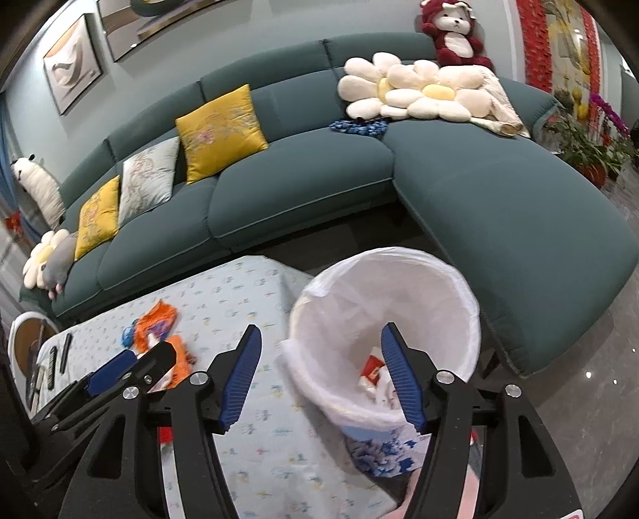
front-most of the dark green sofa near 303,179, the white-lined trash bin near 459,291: The white-lined trash bin.
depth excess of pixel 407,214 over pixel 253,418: 829 millimeters.
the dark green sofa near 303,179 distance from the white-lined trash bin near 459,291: 640 millimeters.
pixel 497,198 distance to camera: 485 millimeters.
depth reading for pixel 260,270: 461 millimeters.
